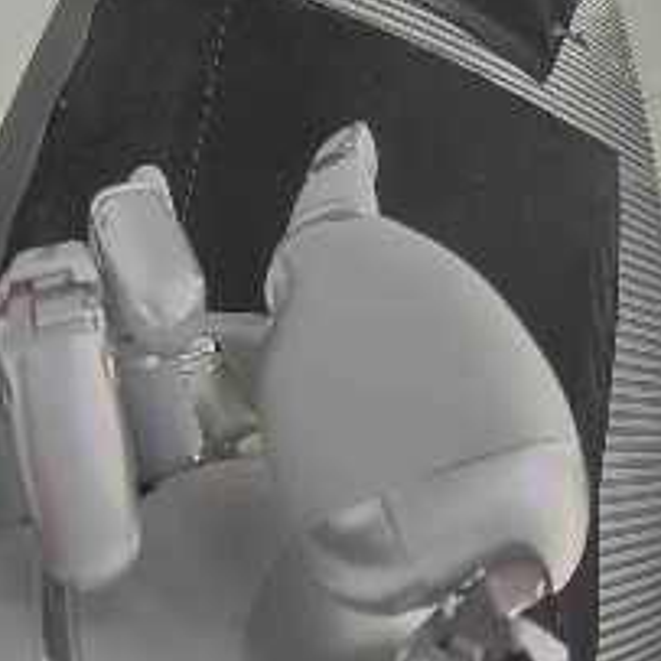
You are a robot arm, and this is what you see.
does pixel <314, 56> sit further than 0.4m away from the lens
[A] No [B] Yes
B
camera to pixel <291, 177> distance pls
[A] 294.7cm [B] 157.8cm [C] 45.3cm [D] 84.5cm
D
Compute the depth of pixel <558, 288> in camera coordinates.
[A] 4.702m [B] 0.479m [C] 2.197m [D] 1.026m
D
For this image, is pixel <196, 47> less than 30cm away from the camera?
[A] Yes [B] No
B
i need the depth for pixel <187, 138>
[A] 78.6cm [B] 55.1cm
A
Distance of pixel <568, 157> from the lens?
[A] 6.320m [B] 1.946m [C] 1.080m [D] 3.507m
C
